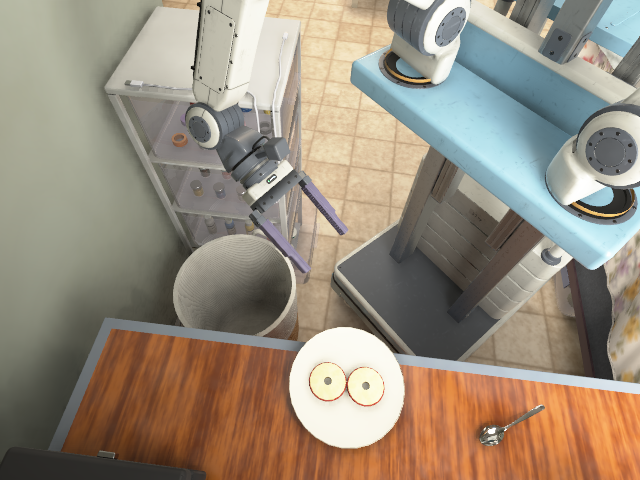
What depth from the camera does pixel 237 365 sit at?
688 millimetres

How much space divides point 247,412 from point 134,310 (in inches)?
25.87

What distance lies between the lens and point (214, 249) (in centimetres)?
118.4

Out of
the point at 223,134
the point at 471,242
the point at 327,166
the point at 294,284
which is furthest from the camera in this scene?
the point at 327,166

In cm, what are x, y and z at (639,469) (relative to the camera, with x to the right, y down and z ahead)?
(51.6, 37.1, 62.3)

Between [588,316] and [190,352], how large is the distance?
1381 mm

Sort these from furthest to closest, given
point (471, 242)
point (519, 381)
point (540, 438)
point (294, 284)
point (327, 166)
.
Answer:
point (327, 166)
point (471, 242)
point (294, 284)
point (519, 381)
point (540, 438)

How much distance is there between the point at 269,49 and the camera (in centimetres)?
94.6

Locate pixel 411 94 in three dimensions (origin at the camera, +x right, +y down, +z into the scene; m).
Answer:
(0.162, -0.258, 0.683)

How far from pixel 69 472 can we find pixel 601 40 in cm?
108.8

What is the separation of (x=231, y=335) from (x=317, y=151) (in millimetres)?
1528

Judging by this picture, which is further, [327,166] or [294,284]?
[327,166]

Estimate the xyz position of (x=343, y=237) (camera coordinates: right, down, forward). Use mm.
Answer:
(110, -12, 1801)

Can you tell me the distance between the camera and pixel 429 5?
0.582 m

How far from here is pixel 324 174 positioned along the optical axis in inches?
78.87

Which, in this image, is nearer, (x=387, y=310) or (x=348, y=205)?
(x=387, y=310)

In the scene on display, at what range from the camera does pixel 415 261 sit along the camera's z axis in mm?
1492

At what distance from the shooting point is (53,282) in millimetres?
789

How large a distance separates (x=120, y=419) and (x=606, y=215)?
2.653 feet

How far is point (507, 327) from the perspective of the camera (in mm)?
1595

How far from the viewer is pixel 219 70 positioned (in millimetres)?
484

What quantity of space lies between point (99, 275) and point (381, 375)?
717 mm

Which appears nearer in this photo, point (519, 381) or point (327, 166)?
point (519, 381)
